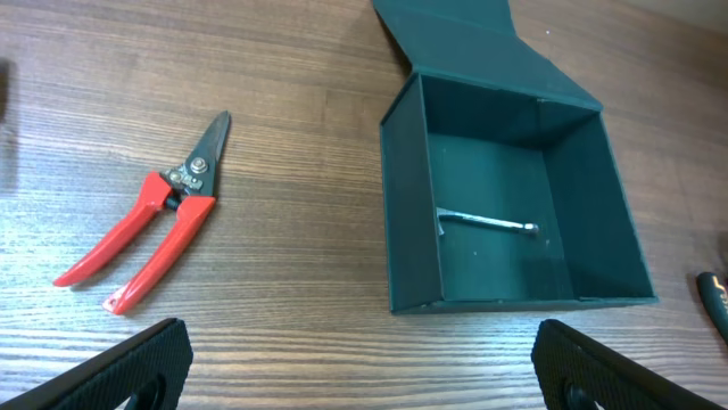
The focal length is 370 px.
hand-frame displacement to the lid at (461, 44) - Right: 9.7 cm / up: 5.5 cm / forward: 33.2 cm
axial distance tip to the pliers at (178, 189) - 17.8 cm
left/right shift for the pliers at (178, 189) - Left: 13.7 cm
